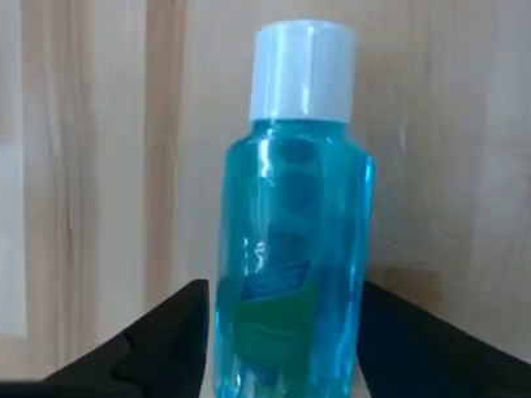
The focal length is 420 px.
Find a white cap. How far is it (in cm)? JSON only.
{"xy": [303, 73], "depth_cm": 8.0}
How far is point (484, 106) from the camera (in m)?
0.09
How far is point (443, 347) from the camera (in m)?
0.07
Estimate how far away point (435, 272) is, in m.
0.10
